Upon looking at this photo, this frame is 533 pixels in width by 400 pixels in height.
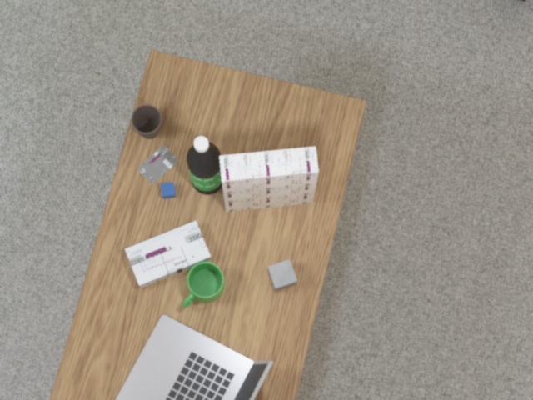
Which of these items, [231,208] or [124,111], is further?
[124,111]

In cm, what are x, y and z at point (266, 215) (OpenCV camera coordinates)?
(-0.1, 3.6, 266.5)

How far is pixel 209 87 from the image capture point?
273.7 cm

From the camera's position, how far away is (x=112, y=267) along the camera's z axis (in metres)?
2.635

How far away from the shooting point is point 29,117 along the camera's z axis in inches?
136.37

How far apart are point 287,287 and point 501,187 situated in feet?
3.494

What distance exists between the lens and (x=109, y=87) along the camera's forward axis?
348.8 centimetres

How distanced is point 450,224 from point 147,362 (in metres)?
1.190

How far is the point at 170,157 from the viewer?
269.5 centimetres

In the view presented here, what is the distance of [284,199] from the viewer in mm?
2606

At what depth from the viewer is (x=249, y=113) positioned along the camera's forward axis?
2.722m

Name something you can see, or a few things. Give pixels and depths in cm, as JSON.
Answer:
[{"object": "box", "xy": [269, 178], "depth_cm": 240.7}]

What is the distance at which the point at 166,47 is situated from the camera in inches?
138.49

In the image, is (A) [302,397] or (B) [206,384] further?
(A) [302,397]

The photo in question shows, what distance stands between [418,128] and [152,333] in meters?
1.242

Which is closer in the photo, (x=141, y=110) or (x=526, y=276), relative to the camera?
(x=141, y=110)

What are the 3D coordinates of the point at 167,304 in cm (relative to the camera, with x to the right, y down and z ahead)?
(-22.5, 23.9, 261.5)

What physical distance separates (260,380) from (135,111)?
705mm
